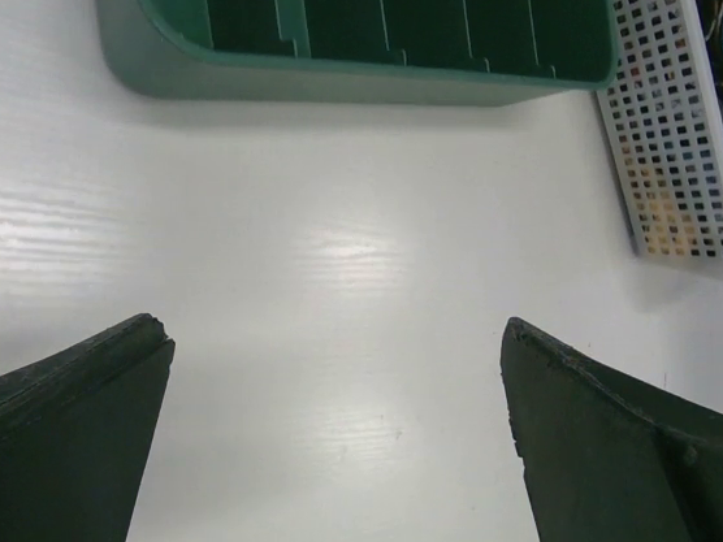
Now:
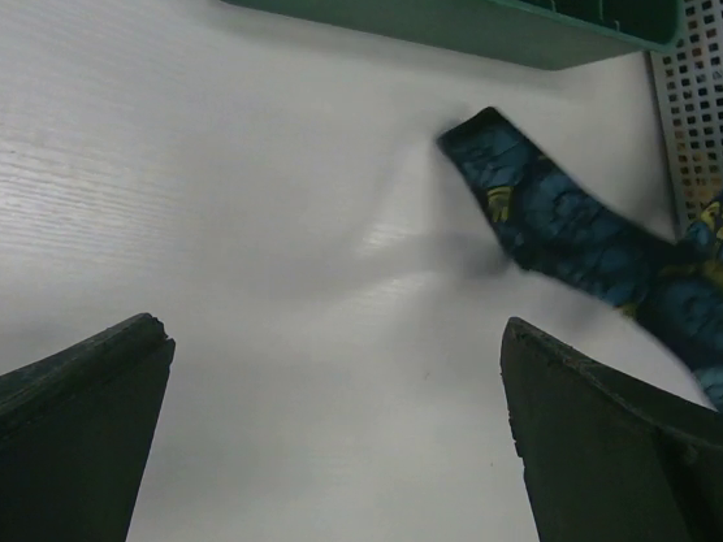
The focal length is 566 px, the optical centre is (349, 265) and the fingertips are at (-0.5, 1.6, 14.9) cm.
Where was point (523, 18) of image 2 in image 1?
[458, 81]
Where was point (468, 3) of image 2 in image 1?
[400, 77]
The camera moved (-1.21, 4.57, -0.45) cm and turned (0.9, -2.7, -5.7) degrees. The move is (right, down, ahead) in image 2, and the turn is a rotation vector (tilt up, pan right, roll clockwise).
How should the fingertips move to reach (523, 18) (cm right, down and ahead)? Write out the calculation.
Match in image 1: (458, 81)
Lens distortion: small
Without the rotation = (458, 81) rotated by (-0.9, 2.7, 5.7) degrees = (503, 102)
Parallax in y = 102 - 18 = 84 px
Pixels from centre = 102 - 265 = -163 px
Depth = (focal length * move down - pixels from centre * move ahead) / parallax = (566 * 4.57 - (-163) * (-0.45)) / 84 = (2586.62 - 73.35) / 84 = 2513.27 / 84 = 29.9 cm
Right of the camera = (x - centre x) * depth / focal length = (523 - 349) * 29.9 / 566 = 9.2 cm
Down from the camera = (y - centre y) * depth / focal length = (18 - 265) * 29.9 / 566 = -13.0 cm
Offset = (right, down, depth) - fingertips = (9.2, -13.0, 29.9) - (-0.5, 1.6, 14.9) = (9.7, -14.6, 15.0) cm
If I closed now, would that point be between the fingertips? no
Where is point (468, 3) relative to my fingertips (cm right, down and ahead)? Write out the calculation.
Match in image 1: (400, 77)
Lens distortion: small
Without the rotation = (400, 77) rotated by (-0.9, 2.7, 5.7) degrees = (445, 93)
Parallax in y = 93 - 3 = 90 px
Pixels from centre = 93 - 265 = -172 px
Depth = (focal length * move down - pixels from centre * move ahead) / parallax = (566 * 4.57 - (-172) * (-0.45)) / 90 = (2586.62 - 77.4) / 90 = 2509.22 / 90 = 27.9 cm
Right of the camera = (x - centre x) * depth / focal length = (468 - 349) * 27.9 / 566 = 5.9 cm
Down from the camera = (y - centre y) * depth / focal length = (3 - 265) * 27.9 / 566 = -12.9 cm
Offset = (right, down, depth) - fingertips = (5.9, -12.9, 27.9) - (-0.5, 1.6, 14.9) = (6.4, -14.5, 13.0) cm
If I closed now, would that point be between the fingertips? no
